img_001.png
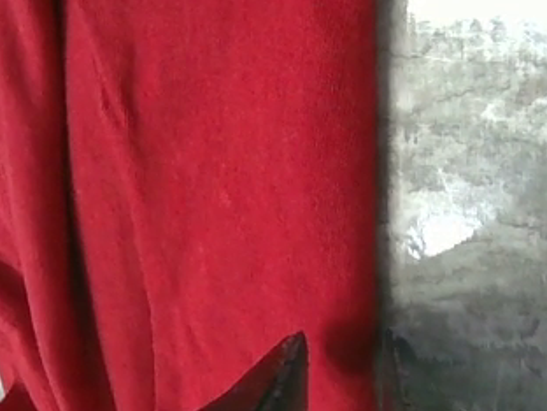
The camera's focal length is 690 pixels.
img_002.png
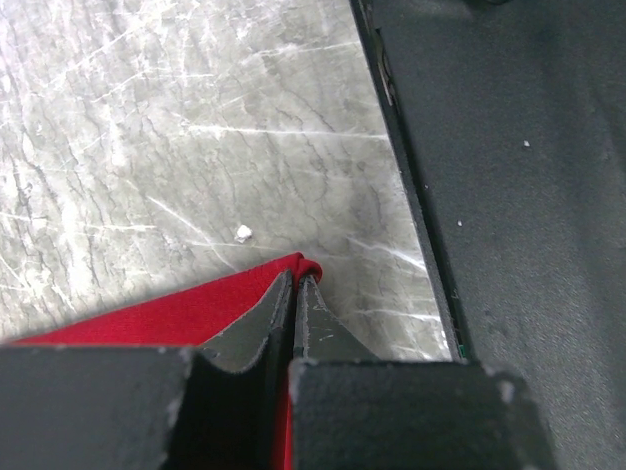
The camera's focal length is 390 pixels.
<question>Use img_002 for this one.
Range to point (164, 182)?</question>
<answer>19 centimeters.</answer>
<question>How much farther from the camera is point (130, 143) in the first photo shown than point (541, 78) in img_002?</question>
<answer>4 centimeters.</answer>
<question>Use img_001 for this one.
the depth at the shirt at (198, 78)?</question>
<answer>16 centimeters.</answer>
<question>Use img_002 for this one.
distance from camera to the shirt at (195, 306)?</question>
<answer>18 centimeters.</answer>
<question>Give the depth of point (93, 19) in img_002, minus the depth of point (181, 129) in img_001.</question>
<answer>3 centimeters.</answer>
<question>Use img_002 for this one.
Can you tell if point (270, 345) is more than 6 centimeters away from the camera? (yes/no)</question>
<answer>Yes.</answer>
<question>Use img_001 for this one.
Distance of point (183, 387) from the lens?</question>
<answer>21 centimeters.</answer>
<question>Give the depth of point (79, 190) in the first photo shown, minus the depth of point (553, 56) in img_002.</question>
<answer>7 centimeters.</answer>
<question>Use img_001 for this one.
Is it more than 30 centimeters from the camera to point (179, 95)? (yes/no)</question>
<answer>No.</answer>
